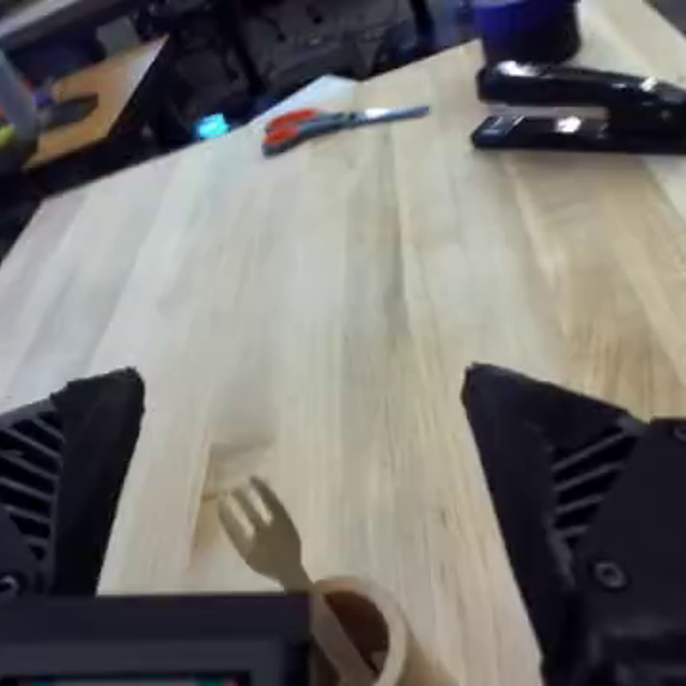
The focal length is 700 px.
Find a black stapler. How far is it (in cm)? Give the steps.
Position in the image: (648, 121)
Edge pixels: (590, 151), (593, 71)
Apparent size = sqrt((593 - 590)^2 + (151 - 71)^2) = 80 px
Actual size ≈ 5.8 cm
Distance from the camera = focal length * actual size / apparent size = 700 * 5.8 / 80 = 50.8 cm
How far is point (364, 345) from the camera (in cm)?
47.1
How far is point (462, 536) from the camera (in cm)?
33.6
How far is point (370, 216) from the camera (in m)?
0.59
